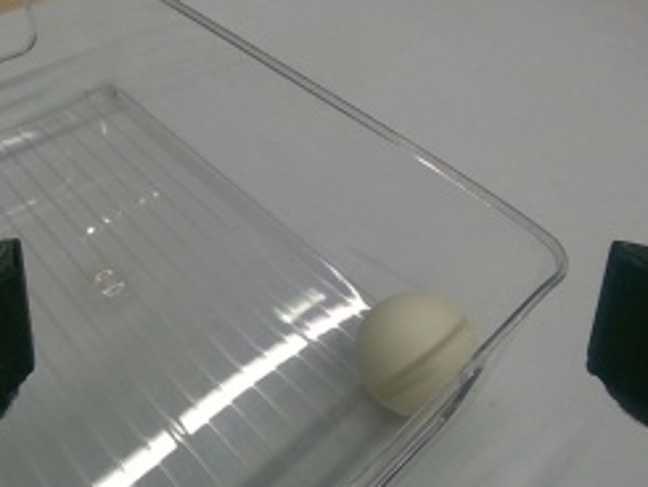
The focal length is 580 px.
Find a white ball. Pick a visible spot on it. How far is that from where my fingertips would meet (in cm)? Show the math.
Where the fingertips would meet: pixel (308, 260), depth ≈ 11.4 cm
White ball: pixel (416, 337), depth ≈ 17.6 cm
Forward = object depth - fingertip depth = 17.6 - 11.4 = 6.2 cm
Right of the fingertips ≈ 3.8 cm
Down from the fingertips ≈ 2.8 cm
Straight-line distance = √(forward² + right² + down²) = √(6.2² + 3.8² + 2.8²) = 7.8 cm
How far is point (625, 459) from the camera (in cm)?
19.9
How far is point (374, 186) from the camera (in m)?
0.29
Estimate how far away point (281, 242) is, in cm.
25.9
